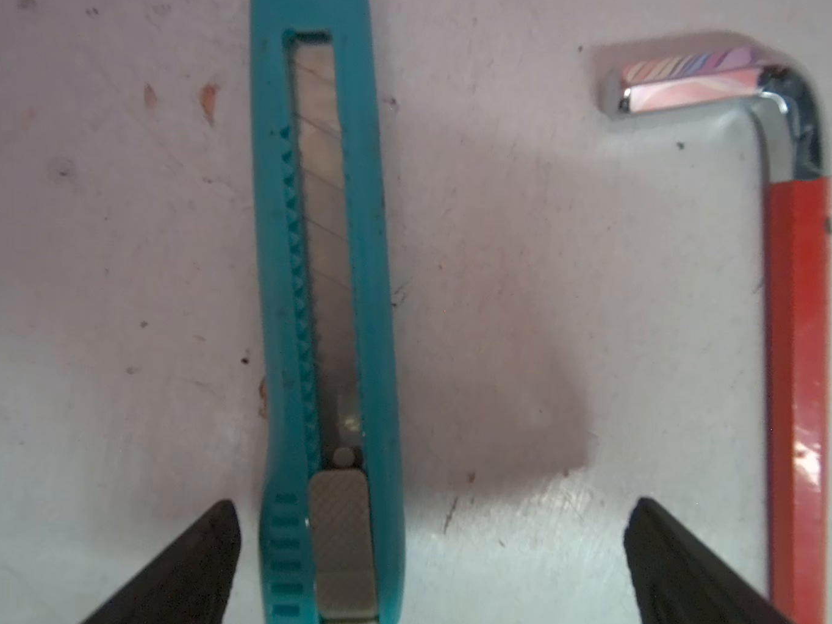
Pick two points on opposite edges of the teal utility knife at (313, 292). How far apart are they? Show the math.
Actual span ≈ 2.8 cm
Edge pixels: (260, 294), (389, 291)
Apparent span = √((389 − 260)² + (294 − 291)²) = 129 px
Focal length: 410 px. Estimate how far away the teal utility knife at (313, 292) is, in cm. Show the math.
Distance from the camera = focal length × actual span / apparent span = 410 × 2.8 / 129 = 8.9 cm
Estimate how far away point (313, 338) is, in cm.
9.3
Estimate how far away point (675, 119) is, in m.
0.099
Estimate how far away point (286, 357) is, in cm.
8.9
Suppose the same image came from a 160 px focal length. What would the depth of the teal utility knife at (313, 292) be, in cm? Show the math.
Distance from the camera = focal length × actual span / apparent span = 160 × 2.8 / 129 = 3.5 cm
